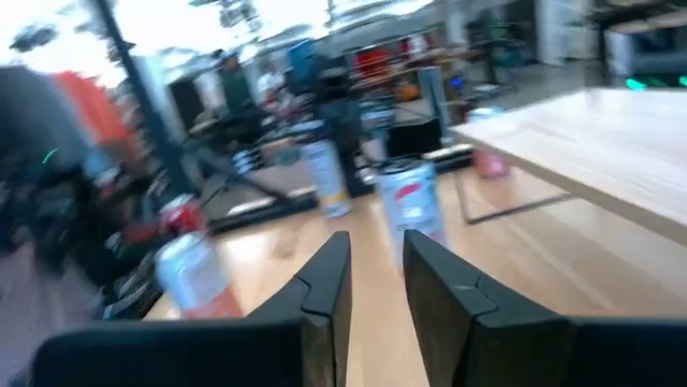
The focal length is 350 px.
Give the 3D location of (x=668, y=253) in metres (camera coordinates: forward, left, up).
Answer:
(0.343, -0.322, -0.059)

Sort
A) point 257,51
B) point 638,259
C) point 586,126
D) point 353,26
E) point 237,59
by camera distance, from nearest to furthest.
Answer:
point 586,126, point 638,259, point 237,59, point 257,51, point 353,26

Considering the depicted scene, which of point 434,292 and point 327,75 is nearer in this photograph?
point 434,292

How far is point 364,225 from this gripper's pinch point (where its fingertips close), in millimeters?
504

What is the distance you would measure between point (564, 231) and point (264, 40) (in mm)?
3658

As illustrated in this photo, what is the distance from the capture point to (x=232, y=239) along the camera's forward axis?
73.4cm

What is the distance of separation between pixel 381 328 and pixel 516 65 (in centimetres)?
459.4

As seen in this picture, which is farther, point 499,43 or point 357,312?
point 499,43

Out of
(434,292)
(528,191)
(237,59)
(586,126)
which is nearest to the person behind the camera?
(434,292)

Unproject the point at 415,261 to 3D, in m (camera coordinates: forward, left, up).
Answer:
(0.092, -0.019, -0.018)

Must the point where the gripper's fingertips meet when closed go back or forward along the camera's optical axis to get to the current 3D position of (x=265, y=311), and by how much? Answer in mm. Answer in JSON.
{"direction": "back", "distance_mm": 47}

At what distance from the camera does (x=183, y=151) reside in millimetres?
721

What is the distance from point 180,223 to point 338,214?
0.935 feet

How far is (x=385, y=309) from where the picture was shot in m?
0.386

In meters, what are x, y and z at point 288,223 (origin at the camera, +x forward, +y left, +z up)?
(0.730, 0.112, -0.062)

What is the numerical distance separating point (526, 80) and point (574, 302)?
14.391ft

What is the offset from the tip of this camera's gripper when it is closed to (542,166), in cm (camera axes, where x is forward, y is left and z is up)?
(15.6, -14.2, 3.9)

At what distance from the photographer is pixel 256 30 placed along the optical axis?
350.5 cm

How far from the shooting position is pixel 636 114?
0.308 metres

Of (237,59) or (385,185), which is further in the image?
(237,59)

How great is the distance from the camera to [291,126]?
0.592 m

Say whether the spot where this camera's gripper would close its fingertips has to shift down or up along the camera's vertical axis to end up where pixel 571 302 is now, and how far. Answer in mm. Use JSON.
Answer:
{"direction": "down", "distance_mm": 82}

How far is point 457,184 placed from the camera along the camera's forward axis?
2.199ft

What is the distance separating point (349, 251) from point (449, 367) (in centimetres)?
3.8

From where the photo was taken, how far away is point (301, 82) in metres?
0.605

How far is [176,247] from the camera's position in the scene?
1.297 ft

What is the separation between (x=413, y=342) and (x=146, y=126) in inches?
24.93
